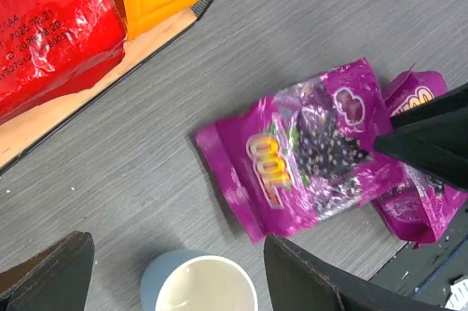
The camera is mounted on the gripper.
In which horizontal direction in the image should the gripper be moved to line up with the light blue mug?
Right.
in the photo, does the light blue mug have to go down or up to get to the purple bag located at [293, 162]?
Up.
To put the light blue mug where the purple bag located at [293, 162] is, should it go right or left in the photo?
Right.
